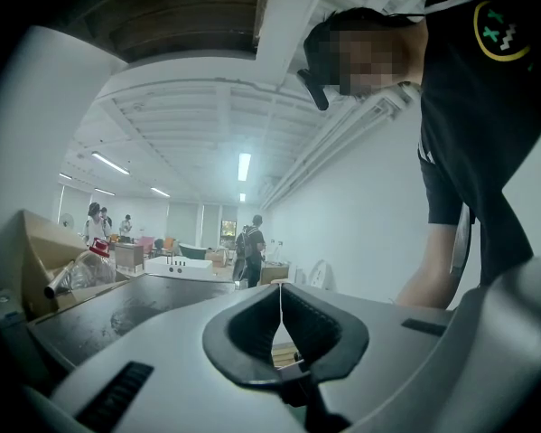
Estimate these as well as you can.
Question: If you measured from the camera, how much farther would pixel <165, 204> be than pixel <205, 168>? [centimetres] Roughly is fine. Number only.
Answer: 167

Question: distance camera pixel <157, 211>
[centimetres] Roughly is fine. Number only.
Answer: 466

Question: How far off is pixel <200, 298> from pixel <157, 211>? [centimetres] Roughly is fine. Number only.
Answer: 606

